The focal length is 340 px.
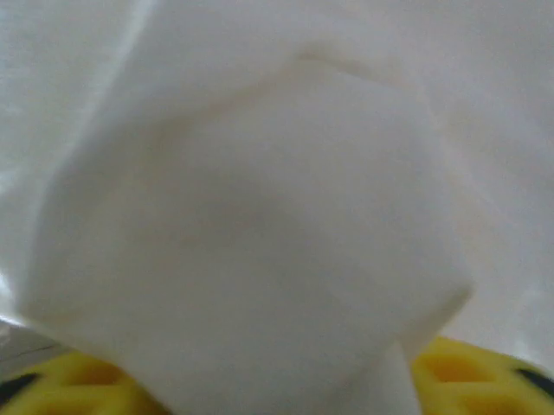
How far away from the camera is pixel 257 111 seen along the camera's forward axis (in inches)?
3.56

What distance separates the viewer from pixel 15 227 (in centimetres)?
7.2

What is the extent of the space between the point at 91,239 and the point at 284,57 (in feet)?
0.214

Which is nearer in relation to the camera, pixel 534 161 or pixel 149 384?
pixel 149 384

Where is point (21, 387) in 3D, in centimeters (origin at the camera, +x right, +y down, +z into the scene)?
(-4.5, 3.2, 6.0)

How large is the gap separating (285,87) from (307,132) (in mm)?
14

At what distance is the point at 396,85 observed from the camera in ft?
0.345

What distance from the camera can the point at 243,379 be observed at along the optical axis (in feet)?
0.186

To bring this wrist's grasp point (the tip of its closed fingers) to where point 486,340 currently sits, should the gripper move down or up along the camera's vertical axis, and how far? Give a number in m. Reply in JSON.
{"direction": "down", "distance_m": 0.023}

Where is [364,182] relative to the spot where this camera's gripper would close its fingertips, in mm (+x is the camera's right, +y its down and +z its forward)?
(27, -43, 9)

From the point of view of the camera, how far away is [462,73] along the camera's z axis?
115mm

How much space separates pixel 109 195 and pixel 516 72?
0.478 ft

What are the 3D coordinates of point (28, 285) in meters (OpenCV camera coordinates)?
(-0.053, 0.017, 0.074)

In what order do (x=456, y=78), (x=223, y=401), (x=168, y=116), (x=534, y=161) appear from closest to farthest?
(x=223, y=401) < (x=168, y=116) < (x=456, y=78) < (x=534, y=161)

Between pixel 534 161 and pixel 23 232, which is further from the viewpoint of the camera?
pixel 534 161

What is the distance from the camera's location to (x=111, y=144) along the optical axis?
0.249 feet

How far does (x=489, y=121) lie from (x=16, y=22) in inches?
5.64

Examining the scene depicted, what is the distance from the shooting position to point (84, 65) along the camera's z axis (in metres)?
0.071

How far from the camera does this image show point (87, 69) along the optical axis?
0.071 m

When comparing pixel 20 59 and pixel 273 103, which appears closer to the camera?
pixel 20 59

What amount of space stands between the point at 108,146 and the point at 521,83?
5.75 inches

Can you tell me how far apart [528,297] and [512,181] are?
0.062 metres

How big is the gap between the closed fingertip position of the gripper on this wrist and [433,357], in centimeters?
4.0

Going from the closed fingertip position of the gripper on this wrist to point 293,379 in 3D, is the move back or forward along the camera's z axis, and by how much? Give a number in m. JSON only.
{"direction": "back", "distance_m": 0.036}

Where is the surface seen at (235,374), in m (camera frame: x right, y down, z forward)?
(-0.006, 0.028, 0.057)

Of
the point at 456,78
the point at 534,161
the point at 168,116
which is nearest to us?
the point at 168,116

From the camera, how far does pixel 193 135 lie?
0.082 meters
